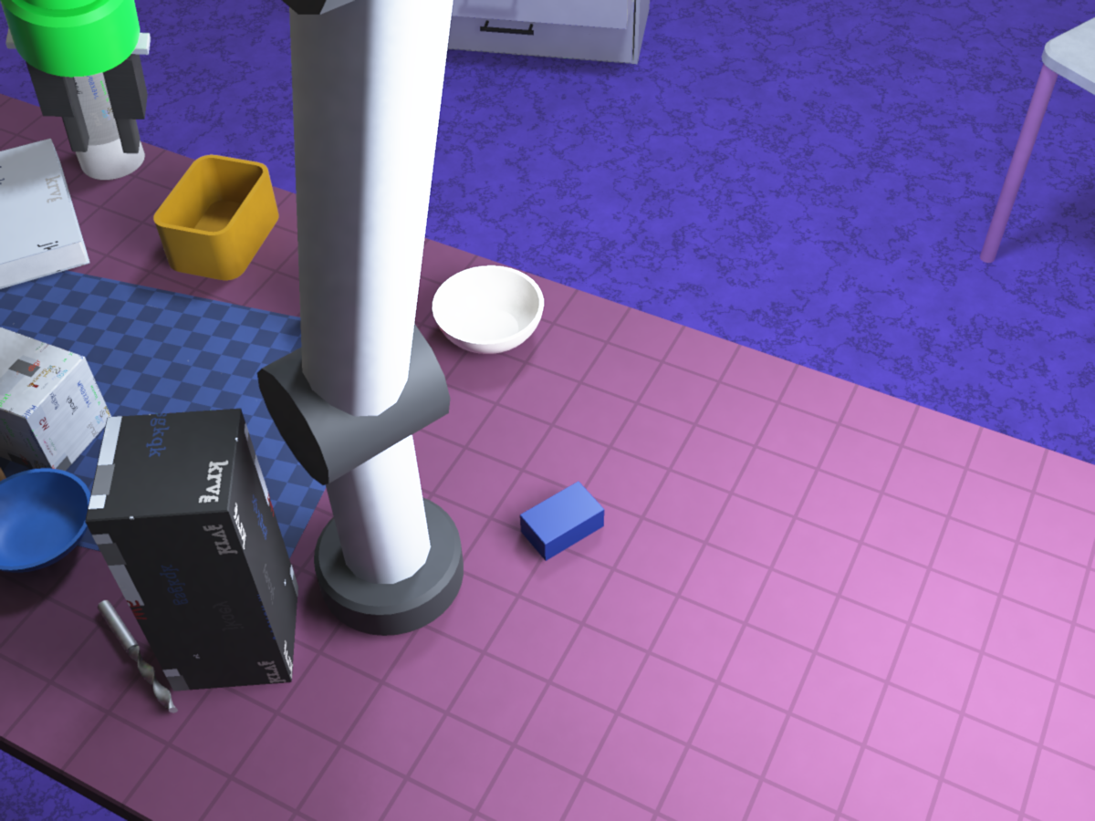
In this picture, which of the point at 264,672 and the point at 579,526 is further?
the point at 579,526

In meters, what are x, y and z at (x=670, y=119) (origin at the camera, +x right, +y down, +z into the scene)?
(0.267, -0.633, 2.676)

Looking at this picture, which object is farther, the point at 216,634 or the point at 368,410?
the point at 216,634

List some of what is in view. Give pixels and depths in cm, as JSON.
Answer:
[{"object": "bowl", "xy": [40, 518], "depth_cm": 90.4}, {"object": "block", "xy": [562, 520], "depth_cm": 87.2}]

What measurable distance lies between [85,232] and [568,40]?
1.86m

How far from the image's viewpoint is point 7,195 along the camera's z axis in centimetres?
111.3

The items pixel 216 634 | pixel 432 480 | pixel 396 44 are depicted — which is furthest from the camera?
pixel 432 480

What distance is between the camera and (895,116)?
2.67m

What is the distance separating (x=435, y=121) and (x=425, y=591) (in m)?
0.40

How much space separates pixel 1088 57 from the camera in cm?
200.5

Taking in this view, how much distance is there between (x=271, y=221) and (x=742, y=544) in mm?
526

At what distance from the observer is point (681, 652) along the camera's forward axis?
32.51 inches

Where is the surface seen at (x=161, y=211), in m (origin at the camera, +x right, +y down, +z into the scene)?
(-0.331, -0.171, 1.056)

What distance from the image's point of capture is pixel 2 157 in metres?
1.15

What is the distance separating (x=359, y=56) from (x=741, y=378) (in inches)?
23.68

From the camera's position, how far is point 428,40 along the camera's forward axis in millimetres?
443

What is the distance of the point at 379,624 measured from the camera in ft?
2.70

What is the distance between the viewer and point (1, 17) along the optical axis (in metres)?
3.00
